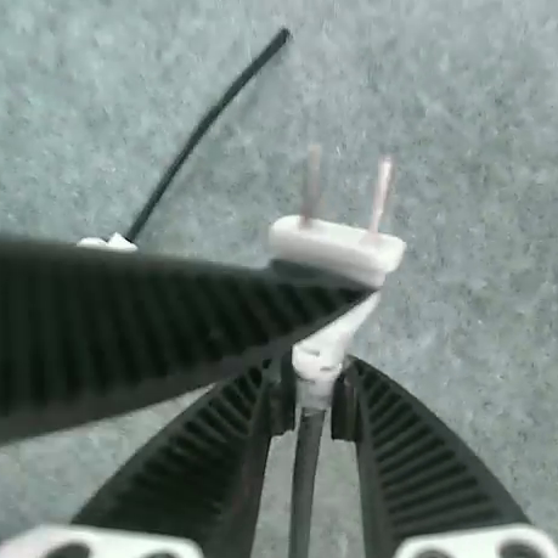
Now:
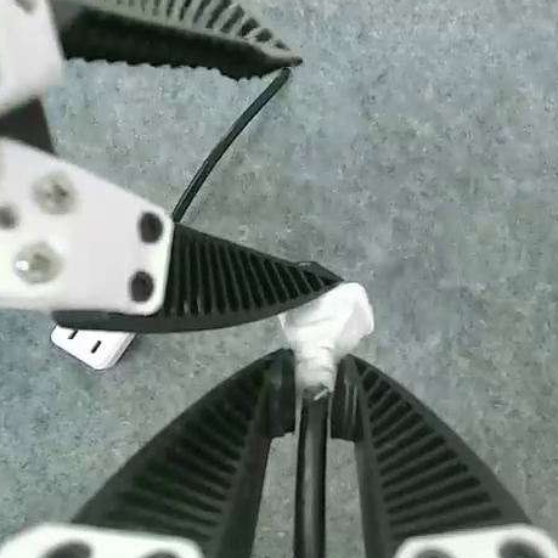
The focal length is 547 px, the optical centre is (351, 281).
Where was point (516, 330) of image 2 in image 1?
[515, 330]
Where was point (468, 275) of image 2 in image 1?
[470, 270]
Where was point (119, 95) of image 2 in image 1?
[98, 51]
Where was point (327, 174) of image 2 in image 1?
[325, 152]
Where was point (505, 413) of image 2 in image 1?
[495, 415]
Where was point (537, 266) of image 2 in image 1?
[544, 264]
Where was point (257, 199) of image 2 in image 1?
[246, 178]
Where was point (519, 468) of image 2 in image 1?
[506, 471]
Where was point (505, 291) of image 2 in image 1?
[507, 288]
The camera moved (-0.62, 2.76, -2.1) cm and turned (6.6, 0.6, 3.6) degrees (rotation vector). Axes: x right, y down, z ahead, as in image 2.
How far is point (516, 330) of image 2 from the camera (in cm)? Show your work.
In image 1: (515, 330)
Lens distortion: small
With the camera's turn undone = (515, 330) rotated by (-6.6, -0.6, -3.6) degrees = (516, 384)
Parallax in y = 384 − 330 = 54 px
Pixels from centre = 384 − 281 = 103 px
Depth = (focal length × move down − pixels from centre × move ahead) ÷ parallax = (547 × 2.76 − 103 × (-2.1)) ÷ 54 = (1509.72 − (-216.3)) ÷ 54 = 1726.02 ÷ 54 = 32.0 cm
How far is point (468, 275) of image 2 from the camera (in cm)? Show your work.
In image 1: (470, 270)
Lens distortion: small
With the camera's turn undone = (470, 270) rotated by (-6.6, -0.6, -3.6) degrees = (465, 326)
Parallax in y = 326 − 275 = 51 px
Pixels from centre = 326 − 281 = 45 px
Depth = (focal length × move down − pixels from centre × move ahead) ÷ parallax = (547 × 2.76 − 45 × (-2.1)) ÷ 51 = (1509.72 − (-94.5)) ÷ 51 = 1604.22 ÷ 51 = 31.5 cm
